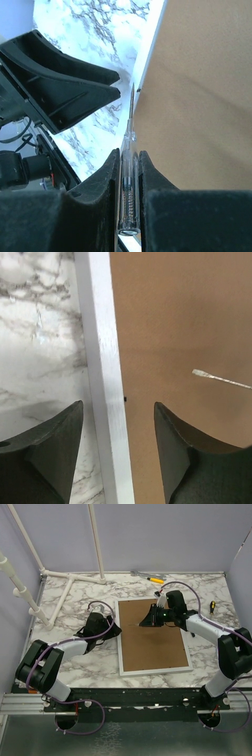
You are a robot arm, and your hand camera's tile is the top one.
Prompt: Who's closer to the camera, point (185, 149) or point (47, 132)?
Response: Point (185, 149)

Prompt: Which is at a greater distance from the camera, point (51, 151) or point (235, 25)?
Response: Point (51, 151)

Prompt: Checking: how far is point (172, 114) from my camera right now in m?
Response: 0.233 meters

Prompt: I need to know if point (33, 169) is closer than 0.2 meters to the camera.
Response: No

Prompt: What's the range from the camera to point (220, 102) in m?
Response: 0.189 meters

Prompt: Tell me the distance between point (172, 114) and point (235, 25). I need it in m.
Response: 0.105 meters

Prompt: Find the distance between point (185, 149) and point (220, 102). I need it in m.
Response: 0.067 meters

